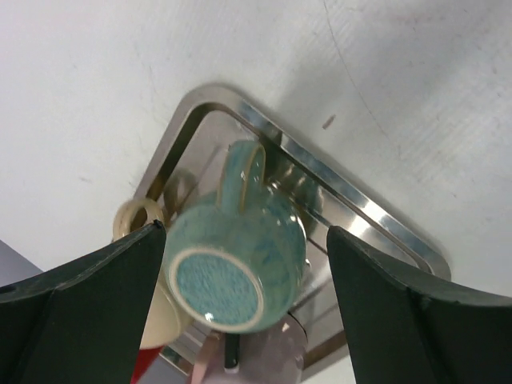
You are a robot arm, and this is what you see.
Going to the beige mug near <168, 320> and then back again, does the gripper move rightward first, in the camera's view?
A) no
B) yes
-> A
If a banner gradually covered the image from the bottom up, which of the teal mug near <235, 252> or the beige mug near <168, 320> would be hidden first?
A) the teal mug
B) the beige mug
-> B
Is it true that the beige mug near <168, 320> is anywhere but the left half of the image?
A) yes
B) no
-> B
